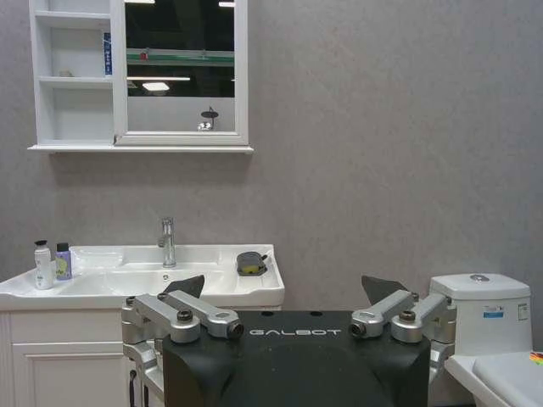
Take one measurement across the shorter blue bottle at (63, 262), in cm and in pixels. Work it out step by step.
Physical size ≈ 12.5 cm
Opposite edges: (62, 242), (64, 280)
Size in pixels = √((64 - 62)² + (280 - 242)²) = 38 px
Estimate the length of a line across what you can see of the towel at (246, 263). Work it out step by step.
Physical size ≈ 10.5 cm
Opposite edges: (236, 263), (265, 263)
Size in pixels = 265 - 236 = 29 px
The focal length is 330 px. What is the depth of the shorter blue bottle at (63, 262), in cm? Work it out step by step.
Depth = focal length × physical size / size in pixels = 330 × 12.5 / 38 = 108.6 cm
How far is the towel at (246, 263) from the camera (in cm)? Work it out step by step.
Depth = focal length × physical size / size in pixels = 330 × 10.5 / 29 = 119.5 cm
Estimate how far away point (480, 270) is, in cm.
144.0
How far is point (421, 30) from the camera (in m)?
1.34
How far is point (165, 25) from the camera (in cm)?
118.5
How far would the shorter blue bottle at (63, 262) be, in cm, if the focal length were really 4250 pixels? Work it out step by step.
Depth = focal length × physical size / size in pixels = 4250 × 12.5 / 38 = 1398.0 cm
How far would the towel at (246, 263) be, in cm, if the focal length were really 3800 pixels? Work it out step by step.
Depth = focal length × physical size / size in pixels = 3800 × 10.5 / 29 = 1375.9 cm
